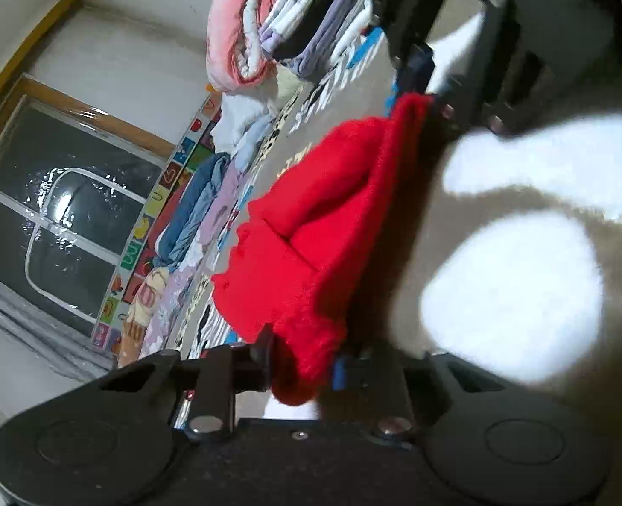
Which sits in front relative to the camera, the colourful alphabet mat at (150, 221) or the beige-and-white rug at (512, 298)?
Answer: The beige-and-white rug
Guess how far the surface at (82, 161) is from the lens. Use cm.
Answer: 148.7 centimeters
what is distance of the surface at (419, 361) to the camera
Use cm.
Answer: 8.9 centimeters
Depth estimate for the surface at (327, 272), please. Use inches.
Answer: 4.5 inches
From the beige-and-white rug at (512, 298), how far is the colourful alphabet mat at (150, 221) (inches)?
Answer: 71.2 inches
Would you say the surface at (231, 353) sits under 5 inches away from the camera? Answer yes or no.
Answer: Yes
